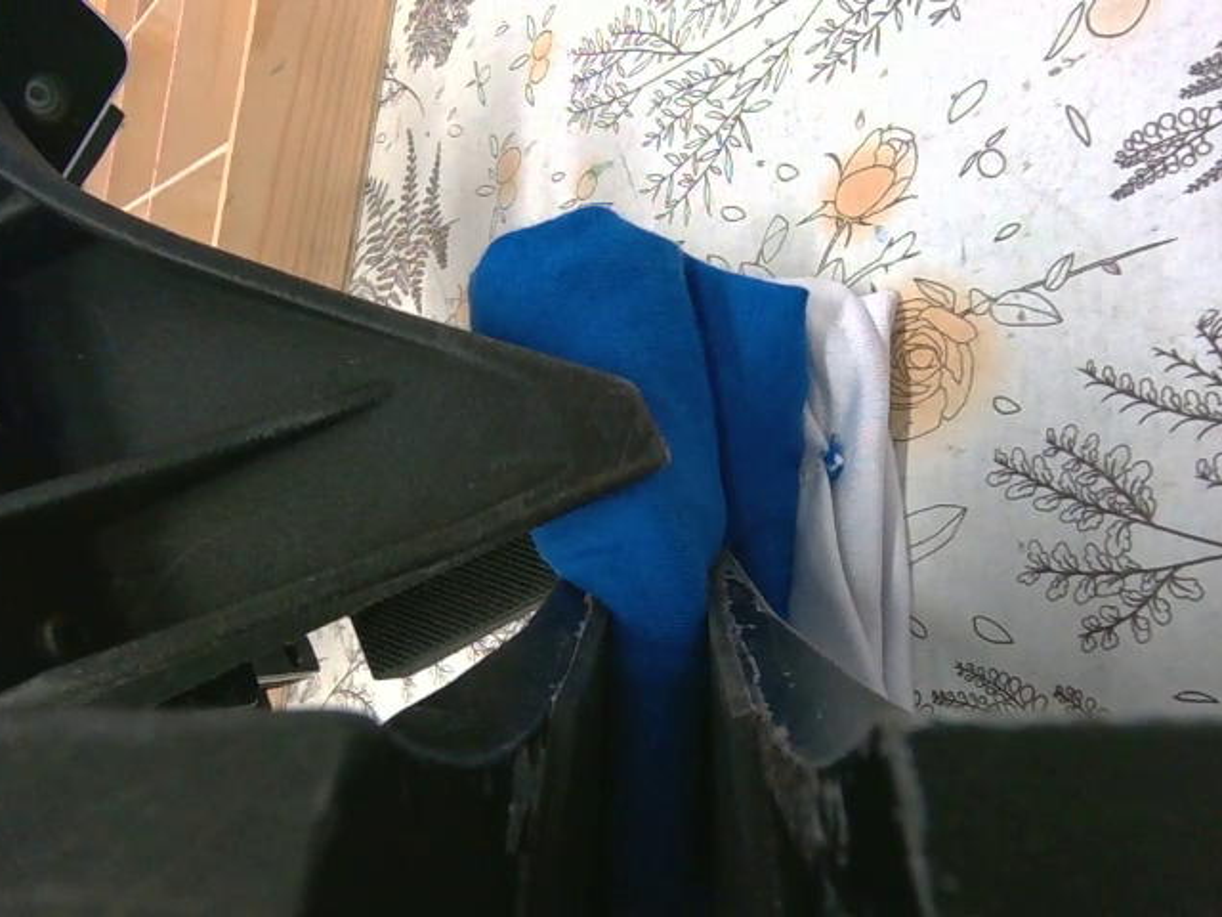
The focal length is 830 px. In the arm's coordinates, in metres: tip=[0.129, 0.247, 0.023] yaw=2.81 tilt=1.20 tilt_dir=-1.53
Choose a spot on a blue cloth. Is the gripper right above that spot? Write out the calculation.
Blue cloth: pixel (589, 291)
Going straight down, the gripper lands at: (662, 569)
Offset right in the image: about 0.015 m (measured parallel to the ground, though from here the point appears left of the landing spot)
Offset up in the image: about 0.039 m
Image right, in the arm's axes = (cos(yaw), sin(yaw)) = (cos(2.81), sin(2.81)) = (-0.946, 0.326)
Image up, in the arm's axes = (-sin(yaw), cos(yaw)) = (-0.326, -0.946)
Move = offset right * image right + offset up * image up = 0.015 * (-0.946, 0.326) + 0.039 * (-0.326, -0.946) = (-0.027, -0.032) m
Goal = tip + move = (0.129, 0.247) + (-0.027, -0.032) = (0.102, 0.215) m
Length of the move = sqrt((-0.027)^2 + (-0.032)^2) = 0.042 m
Lined up (within 0.02 m)? 0.042 >= 0.02, so no
